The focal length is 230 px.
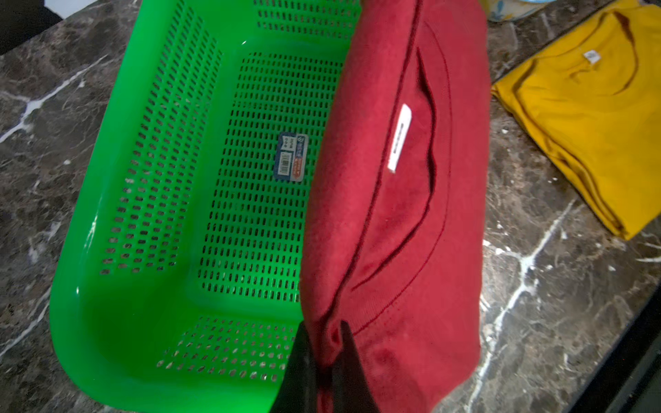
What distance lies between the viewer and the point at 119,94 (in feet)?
0.556

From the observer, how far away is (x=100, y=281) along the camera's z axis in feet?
0.527

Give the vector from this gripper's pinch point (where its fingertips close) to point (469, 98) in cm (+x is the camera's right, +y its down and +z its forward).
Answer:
(9.1, -11.0, 5.1)

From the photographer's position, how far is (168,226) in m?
0.219

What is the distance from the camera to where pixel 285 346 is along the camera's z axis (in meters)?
0.203

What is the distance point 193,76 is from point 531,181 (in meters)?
0.400

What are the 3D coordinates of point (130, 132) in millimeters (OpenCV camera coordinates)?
(-145, -47, 172)

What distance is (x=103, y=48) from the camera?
0.301 m

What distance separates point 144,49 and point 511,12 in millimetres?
411

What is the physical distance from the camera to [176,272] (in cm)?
22.5

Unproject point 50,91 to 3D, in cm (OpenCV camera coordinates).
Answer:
(-34.1, -12.7, 28.6)

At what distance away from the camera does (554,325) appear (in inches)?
9.97

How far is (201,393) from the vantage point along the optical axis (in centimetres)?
15.3

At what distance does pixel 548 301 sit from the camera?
0.258m

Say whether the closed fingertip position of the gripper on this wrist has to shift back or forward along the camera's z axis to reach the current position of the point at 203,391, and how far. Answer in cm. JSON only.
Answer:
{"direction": "forward", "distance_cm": 5.9}

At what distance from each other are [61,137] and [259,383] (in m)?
0.348

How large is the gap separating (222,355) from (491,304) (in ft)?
0.899

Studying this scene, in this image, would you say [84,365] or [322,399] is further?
[84,365]

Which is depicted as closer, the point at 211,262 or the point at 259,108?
the point at 211,262

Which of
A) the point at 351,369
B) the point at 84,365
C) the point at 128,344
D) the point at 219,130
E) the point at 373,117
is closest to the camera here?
the point at 351,369

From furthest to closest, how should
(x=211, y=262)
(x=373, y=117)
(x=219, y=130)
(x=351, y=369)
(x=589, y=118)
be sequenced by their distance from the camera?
(x=589, y=118), (x=219, y=130), (x=211, y=262), (x=373, y=117), (x=351, y=369)

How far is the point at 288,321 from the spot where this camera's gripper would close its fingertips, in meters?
0.157

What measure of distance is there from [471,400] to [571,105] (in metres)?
0.349

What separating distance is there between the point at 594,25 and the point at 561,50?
6.6cm

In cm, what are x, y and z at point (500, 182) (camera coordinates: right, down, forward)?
(21.4, -2.1, 28.3)

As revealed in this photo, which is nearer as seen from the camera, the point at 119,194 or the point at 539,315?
the point at 119,194

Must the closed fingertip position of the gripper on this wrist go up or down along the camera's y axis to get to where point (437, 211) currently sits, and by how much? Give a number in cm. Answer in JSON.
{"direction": "up", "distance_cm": 4.5}
